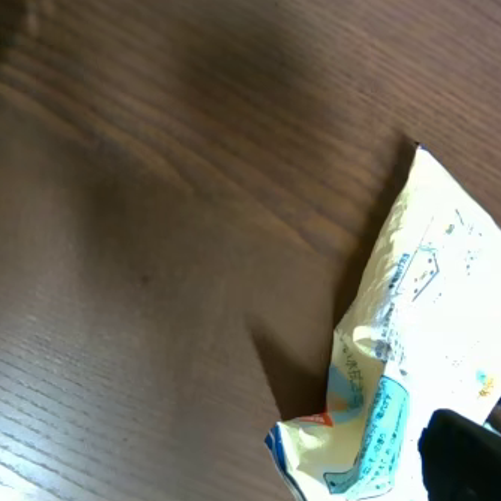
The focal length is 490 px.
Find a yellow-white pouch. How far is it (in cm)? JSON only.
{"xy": [456, 305], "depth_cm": 24.9}
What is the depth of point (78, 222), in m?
0.263
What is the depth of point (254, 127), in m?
0.284
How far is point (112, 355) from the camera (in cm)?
26.2
